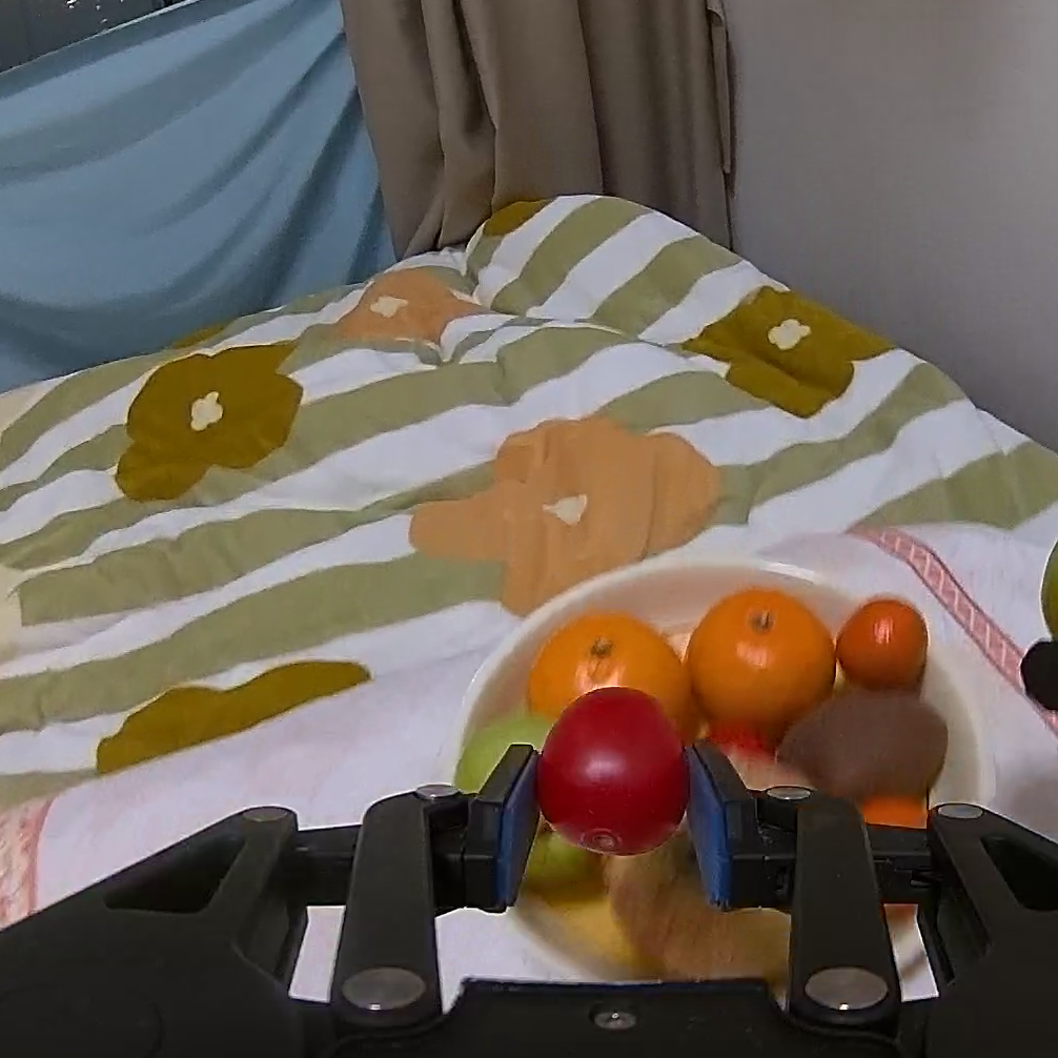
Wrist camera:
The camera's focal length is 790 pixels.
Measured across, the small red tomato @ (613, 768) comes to 0.027m.
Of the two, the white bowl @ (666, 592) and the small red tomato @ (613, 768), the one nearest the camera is the small red tomato.
